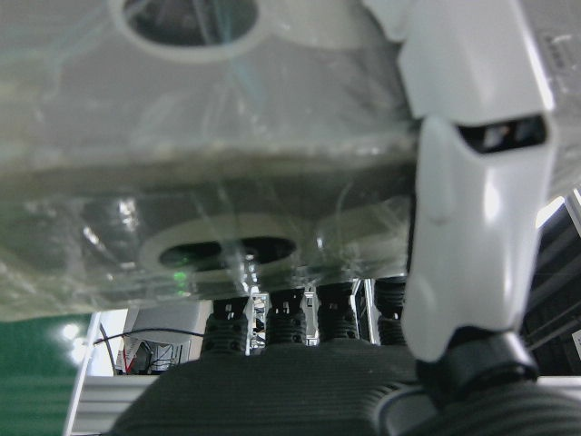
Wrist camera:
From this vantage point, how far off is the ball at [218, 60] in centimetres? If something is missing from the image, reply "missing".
missing

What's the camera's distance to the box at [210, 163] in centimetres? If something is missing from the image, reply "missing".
approximately 9.1 centimetres

